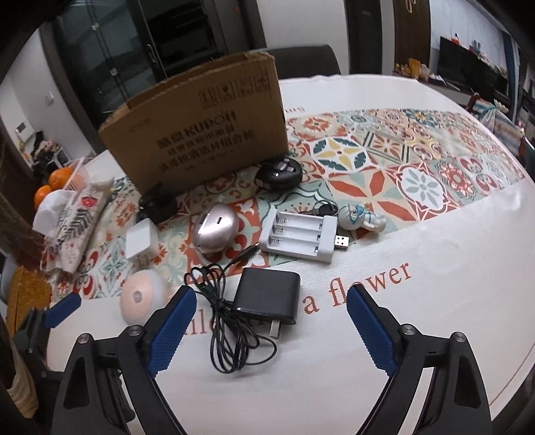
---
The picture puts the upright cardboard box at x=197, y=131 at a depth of 215 mm.
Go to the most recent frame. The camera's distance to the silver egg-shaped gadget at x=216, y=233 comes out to 200 mm.
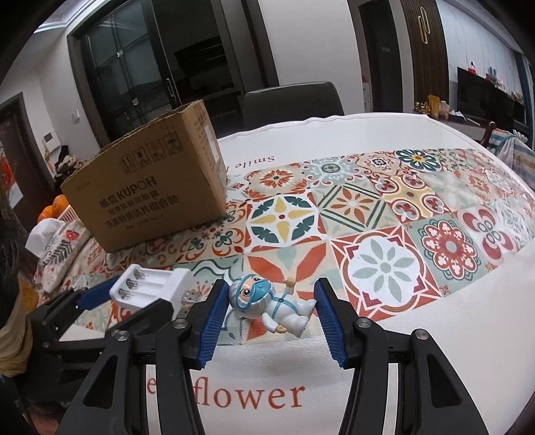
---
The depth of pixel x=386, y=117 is 479 mm.
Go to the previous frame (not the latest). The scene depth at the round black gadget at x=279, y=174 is 234 mm.
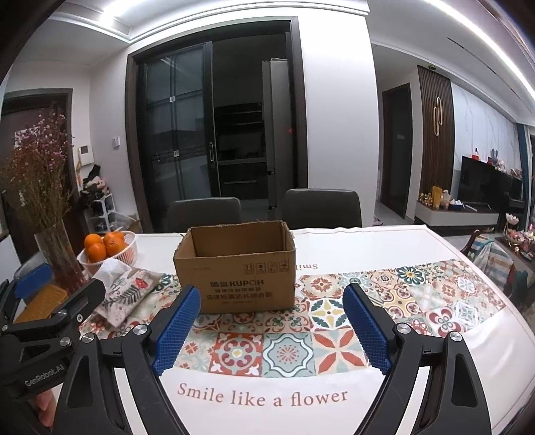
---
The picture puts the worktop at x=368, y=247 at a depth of 631 mm.
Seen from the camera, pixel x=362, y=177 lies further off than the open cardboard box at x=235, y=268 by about 1117 mm.
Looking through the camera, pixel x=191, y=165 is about 1589 mm away.
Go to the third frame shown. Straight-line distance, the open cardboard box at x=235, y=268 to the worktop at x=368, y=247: 473 mm.
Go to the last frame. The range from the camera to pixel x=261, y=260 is 356 mm.
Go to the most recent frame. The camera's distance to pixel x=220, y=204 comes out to 859 mm.
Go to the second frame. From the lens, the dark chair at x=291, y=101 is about 650 mm away.
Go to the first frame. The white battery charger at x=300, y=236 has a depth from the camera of 206 mm.
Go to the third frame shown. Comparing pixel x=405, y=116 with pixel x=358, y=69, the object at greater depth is pixel x=405, y=116.
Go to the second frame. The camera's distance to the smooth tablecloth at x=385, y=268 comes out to 167 mm.
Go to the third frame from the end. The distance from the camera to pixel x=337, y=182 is 246 mm.
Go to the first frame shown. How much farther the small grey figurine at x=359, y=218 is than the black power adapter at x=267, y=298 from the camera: 33 mm.
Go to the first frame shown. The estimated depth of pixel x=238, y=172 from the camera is 286 mm.
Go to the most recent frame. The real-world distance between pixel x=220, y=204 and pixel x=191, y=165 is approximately 961 mm.
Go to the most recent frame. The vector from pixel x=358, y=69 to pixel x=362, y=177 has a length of 895 mm.
